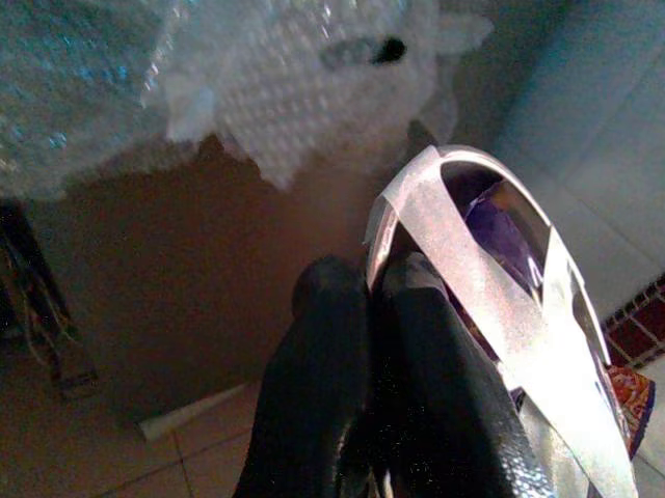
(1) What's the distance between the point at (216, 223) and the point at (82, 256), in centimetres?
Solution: They're about 11.7 centimetres apart.
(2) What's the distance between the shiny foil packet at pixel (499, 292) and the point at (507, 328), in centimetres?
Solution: They're about 1.1 centimetres apart.
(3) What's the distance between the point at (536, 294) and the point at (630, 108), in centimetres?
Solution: They're about 44.0 centimetres apart.
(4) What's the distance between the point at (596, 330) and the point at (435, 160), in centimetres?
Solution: They're about 12.3 centimetres apart.
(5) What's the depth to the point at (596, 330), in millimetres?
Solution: 185 millimetres.
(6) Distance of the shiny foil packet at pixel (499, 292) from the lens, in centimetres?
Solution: I'd estimate 12.1 centimetres.
